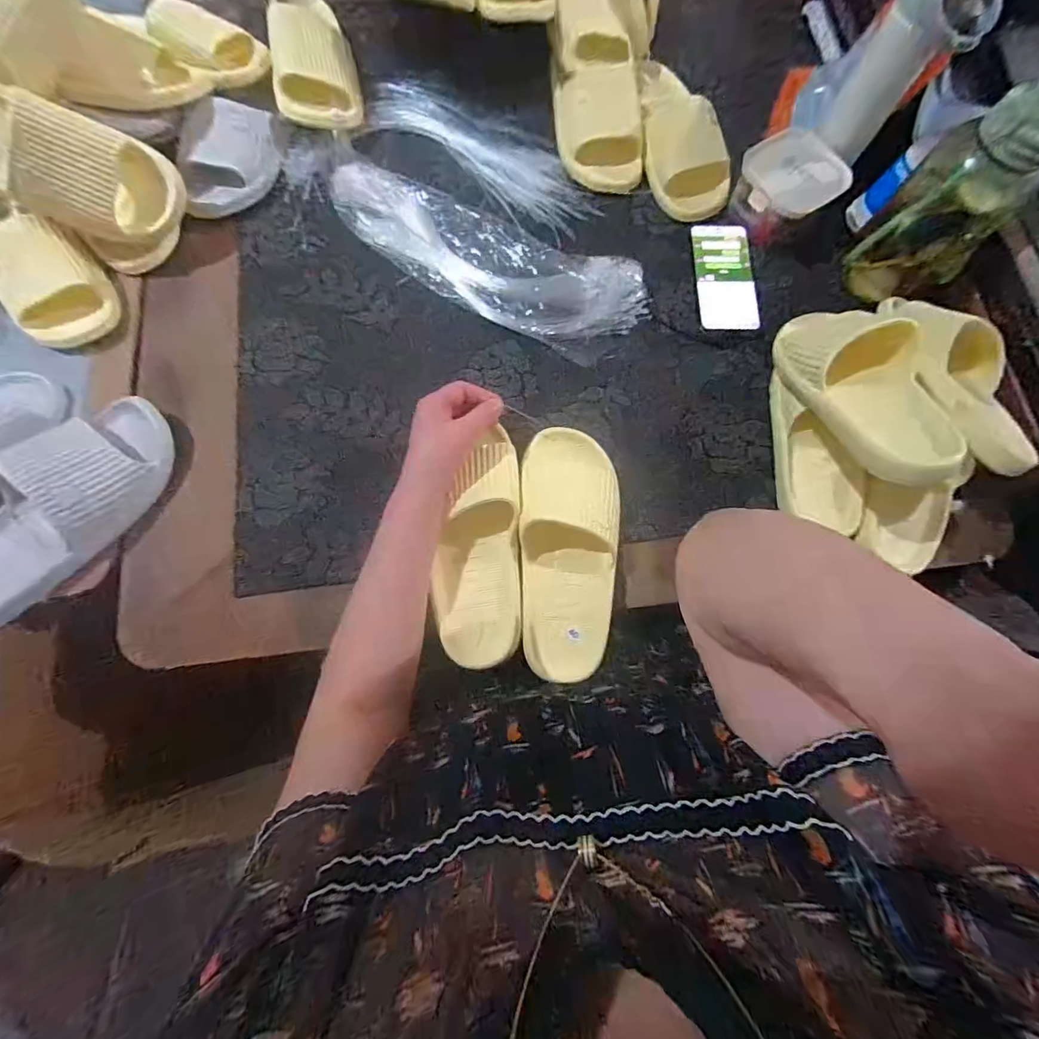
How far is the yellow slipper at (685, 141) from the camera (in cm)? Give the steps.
Edges: (668, 68), (675, 221)
Real size parallel to the image plane ≈ 20.5 cm
Size in the image = √((675 − 668)² + (221 − 68)²) = 153 px
Focal length ≈ 460 px
Depth = focal length × real size ÷ size in the image = 460 × 20.5 ÷ 153 = 61.6 cm
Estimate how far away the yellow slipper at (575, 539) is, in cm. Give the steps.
Edges: (570, 428), (562, 684)
Real size parallel to the image plane ≈ 26.0 cm
Size in the image = √((570 − 562)² + (684 − 428)²) = 256 px
Depth = focal length × real size ÷ size in the image = 460 × 26.0 ÷ 256 = 46.7 cm
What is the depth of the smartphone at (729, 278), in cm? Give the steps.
Edges: (717, 224), (732, 331)
Real size parallel to the image plane ≈ 13.7 cm
Size in the image = √((732 − 717)² + (331 − 224)²) = 108 px
Depth = focal length × real size ÷ size in the image = 460 × 13.7 ÷ 108 = 58.4 cm
